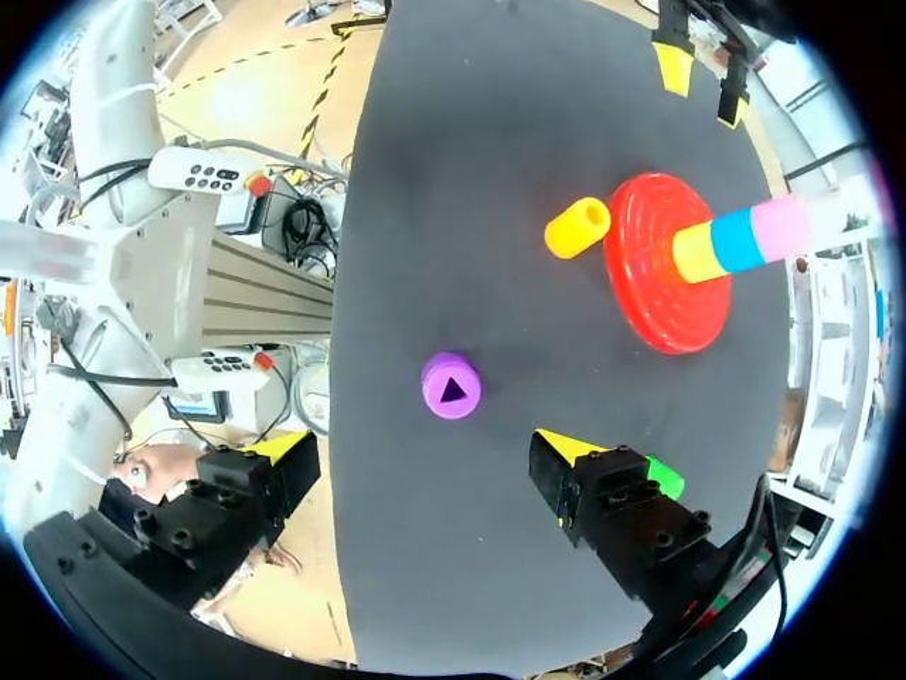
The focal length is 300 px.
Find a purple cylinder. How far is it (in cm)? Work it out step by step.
Pixel: (450, 383)
Edge pixels: (422, 386), (480, 386)
Span in the image = 480 - 422 = 58 px
Real span ≈ 3.1 cm
Distance from the camera = focal length × real span / span in the image = 300 × 3.1 / 58 = 16.0 cm
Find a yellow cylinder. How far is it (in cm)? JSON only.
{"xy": [583, 223], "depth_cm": 16.0}
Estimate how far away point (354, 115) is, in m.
1.01
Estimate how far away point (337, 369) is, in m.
0.21
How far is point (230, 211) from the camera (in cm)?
63.8
